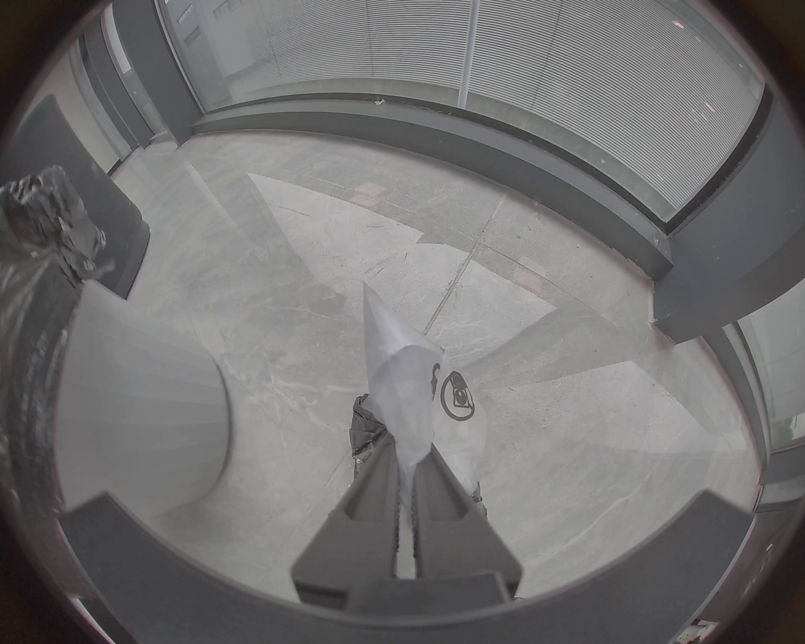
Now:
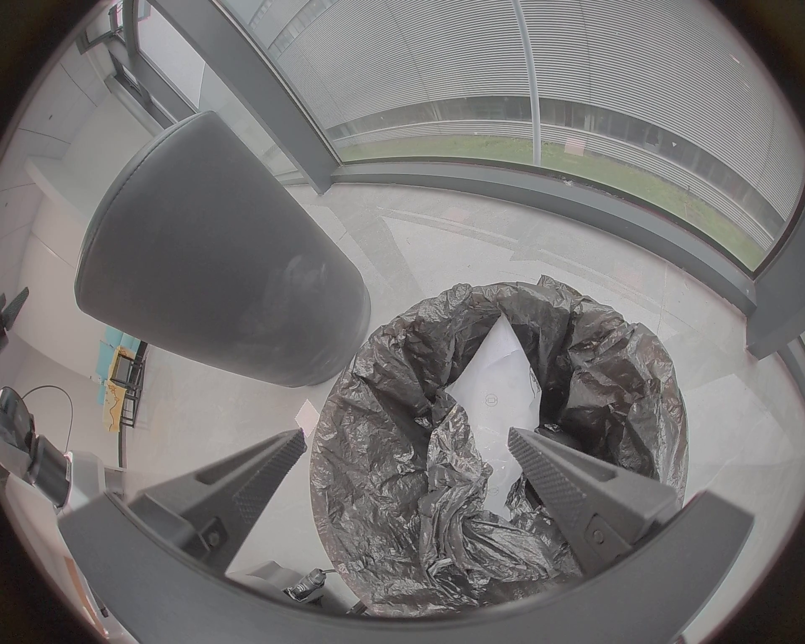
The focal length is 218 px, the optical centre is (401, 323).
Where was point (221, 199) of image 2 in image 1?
out of view
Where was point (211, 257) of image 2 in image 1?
out of view
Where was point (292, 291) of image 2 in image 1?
out of view
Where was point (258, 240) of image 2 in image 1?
out of view
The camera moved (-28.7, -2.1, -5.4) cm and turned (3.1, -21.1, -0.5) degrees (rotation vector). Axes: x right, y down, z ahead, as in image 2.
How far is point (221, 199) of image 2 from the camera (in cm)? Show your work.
Same point in image 1: out of view, so can't triangulate
Depth ~ 16.2 cm
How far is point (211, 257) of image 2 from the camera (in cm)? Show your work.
Same point in image 1: out of view, so can't triangulate
Depth ~ 17.2 cm
